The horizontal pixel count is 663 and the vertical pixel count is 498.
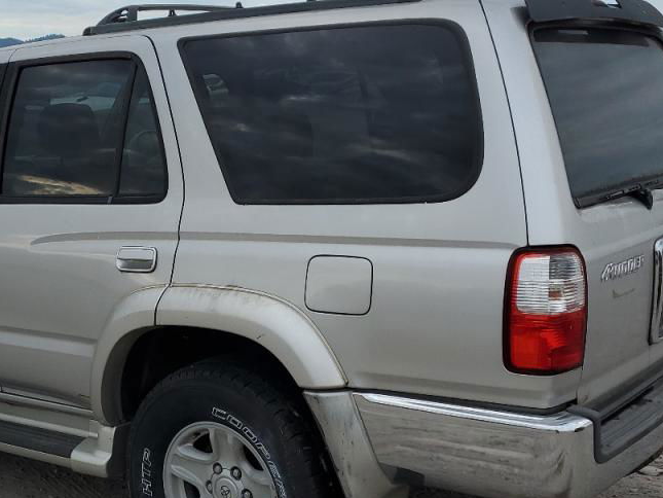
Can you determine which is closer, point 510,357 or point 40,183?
point 510,357

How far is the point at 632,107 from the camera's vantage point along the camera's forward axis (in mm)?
3462

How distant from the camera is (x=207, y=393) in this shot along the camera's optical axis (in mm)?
3246

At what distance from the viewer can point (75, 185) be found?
3646 mm

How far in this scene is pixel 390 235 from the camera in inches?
115

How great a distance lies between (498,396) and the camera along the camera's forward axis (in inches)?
110

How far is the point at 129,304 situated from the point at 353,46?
1.11 meters

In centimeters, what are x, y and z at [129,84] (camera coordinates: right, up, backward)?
(-71, 58, -358)

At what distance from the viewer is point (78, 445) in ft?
12.0

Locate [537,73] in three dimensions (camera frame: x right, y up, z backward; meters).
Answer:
(0.56, 0.48, -2.89)

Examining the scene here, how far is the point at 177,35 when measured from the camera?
3.52m

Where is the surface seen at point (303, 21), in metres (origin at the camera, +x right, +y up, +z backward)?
(-0.09, 0.72, -3.26)

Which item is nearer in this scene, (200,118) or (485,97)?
(485,97)

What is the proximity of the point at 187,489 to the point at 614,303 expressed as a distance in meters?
1.56

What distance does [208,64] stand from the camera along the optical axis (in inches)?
135

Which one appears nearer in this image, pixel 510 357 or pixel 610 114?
pixel 510 357

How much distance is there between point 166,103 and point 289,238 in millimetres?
729

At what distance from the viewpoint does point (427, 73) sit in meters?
2.99

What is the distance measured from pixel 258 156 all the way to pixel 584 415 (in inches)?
49.6

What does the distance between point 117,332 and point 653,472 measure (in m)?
2.52

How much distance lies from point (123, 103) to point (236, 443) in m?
1.25
